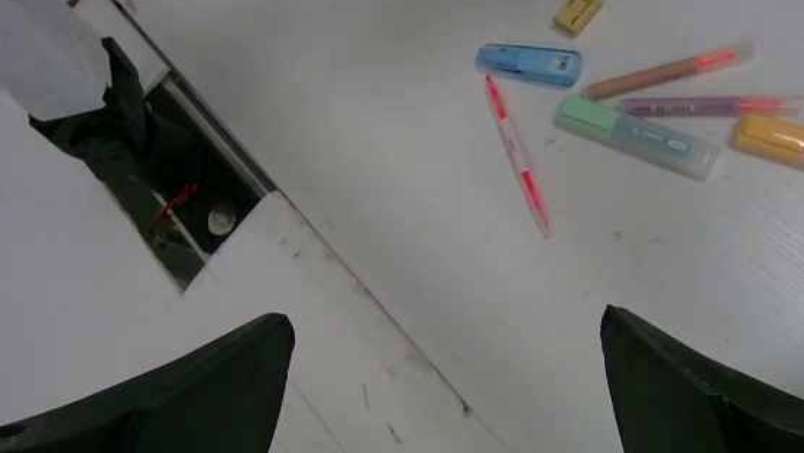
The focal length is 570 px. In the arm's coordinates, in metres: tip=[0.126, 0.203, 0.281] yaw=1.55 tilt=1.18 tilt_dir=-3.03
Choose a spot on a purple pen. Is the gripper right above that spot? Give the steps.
Purple pen: at (775, 106)
Going straight down, the gripper lands at: (584, 379)
Error right in the image ≈ 0.141 m
Error up in the image ≈ 0.172 m
Image right, in the arm's axes = (cos(yaw), sin(yaw)) = (cos(1.55), sin(1.55)) = (0.021, 1.000)
Image up, in the arm's axes = (-sin(yaw), cos(yaw)) = (-1.000, 0.021)
Move = error right × image right + error up × image up = 0.141 × (0.021, 1.000) + 0.172 × (-1.000, 0.021) = (-0.169, 0.145) m
New position = tip + move = (0.126, 0.203) + (-0.169, 0.145) = (-0.043, 0.348) m
Length of the move = √((-0.169)² + 0.145²) = 0.223 m
Lined up (within 0.02 m)? 0.223 ≥ 0.02, so no
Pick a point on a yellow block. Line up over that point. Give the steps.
Yellow block: at (583, 5)
Going straight down, the gripper lands at: (584, 379)
Error right in the image ≈ 0.023 m
Error up in the image ≈ 0.277 m
Image right, in the arm's axes = (cos(yaw), sin(yaw)) = (cos(1.55), sin(1.55)) = (0.021, 1.000)
Image up, in the arm's axes = (-sin(yaw), cos(yaw)) = (-1.000, 0.021)
Move = error right × image right + error up × image up = 0.023 × (0.021, 1.000) + 0.277 × (-1.000, 0.021) = (-0.277, 0.029) m
New position = tip + move = (0.126, 0.203) + (-0.277, 0.029) = (-0.151, 0.232) m
Length of the move = √((-0.277)² + 0.029²) = 0.279 m
Lined up to begin with (within 0.02 m)? 0.279 ≥ 0.02, so no
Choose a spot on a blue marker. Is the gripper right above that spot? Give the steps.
Blue marker: at (538, 64)
Going straight down, the gripper lands at: (584, 379)
Error right in the image ≈ -0.015 m
Error up in the image ≈ 0.234 m
Image right, in the arm's axes = (cos(yaw), sin(yaw)) = (cos(1.55), sin(1.55)) = (0.021, 1.000)
Image up, in the arm's axes = (-sin(yaw), cos(yaw)) = (-1.000, 0.021)
Move = error right × image right + error up × image up = -0.015 × (0.021, 1.000) + 0.234 × (-1.000, 0.021) = (-0.234, -0.010) m
New position = tip + move = (0.126, 0.203) + (-0.234, -0.010) = (-0.108, 0.193) m
Length of the move = √((-0.234)² + (-0.010)²) = 0.234 m
Lined up (within 0.02 m)? 0.234 ≥ 0.02, so no
